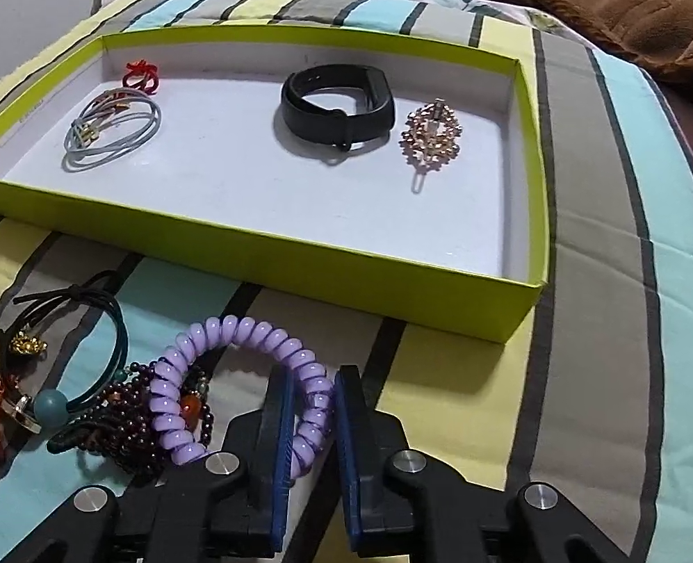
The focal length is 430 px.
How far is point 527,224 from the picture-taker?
0.469ft

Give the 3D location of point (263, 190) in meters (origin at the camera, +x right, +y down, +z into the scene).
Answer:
(-0.034, -0.038, 0.175)

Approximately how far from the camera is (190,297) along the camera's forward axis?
0.477 ft

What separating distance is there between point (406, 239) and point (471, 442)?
7.8cm

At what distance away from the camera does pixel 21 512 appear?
0.305ft

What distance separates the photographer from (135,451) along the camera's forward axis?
4.00 inches

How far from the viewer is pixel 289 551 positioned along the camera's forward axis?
99 mm

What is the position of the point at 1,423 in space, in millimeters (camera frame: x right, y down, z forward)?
(-115, 49, 103)

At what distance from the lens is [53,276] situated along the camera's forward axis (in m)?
0.150

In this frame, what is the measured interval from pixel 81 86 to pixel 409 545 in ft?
1.024

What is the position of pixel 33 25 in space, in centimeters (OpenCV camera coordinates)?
(-91.1, -76.7, 84.3)

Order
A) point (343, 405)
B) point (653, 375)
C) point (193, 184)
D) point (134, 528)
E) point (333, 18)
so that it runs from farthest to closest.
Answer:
point (333, 18), point (193, 184), point (653, 375), point (343, 405), point (134, 528)

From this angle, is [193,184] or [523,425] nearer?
[523,425]

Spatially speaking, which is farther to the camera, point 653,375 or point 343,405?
point 653,375

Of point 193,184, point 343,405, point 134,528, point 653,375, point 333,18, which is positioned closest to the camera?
point 134,528

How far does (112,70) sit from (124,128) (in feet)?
0.293

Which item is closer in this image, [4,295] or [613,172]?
[4,295]

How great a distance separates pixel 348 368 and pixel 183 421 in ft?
0.160

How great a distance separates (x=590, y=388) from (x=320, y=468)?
0.092 meters

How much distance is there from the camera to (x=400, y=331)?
140 mm

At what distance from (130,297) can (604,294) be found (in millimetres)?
182

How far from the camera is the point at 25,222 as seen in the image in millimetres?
166

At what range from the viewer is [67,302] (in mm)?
143
